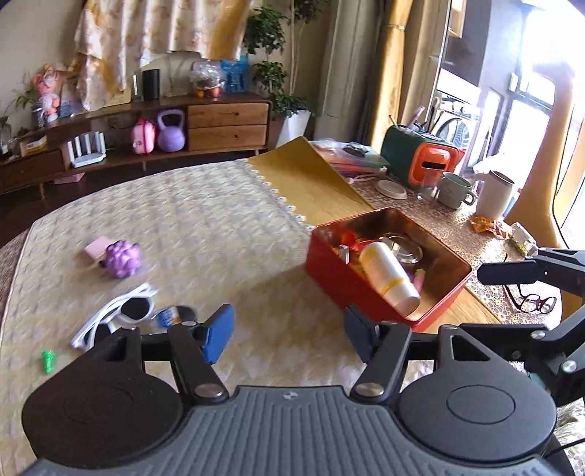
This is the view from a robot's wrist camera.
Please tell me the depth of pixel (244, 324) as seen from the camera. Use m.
0.303
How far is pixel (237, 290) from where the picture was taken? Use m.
0.341
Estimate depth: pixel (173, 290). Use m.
0.325
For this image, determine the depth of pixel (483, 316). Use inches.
13.5
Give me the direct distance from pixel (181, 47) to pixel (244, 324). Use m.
1.729
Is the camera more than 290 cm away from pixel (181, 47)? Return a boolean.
False
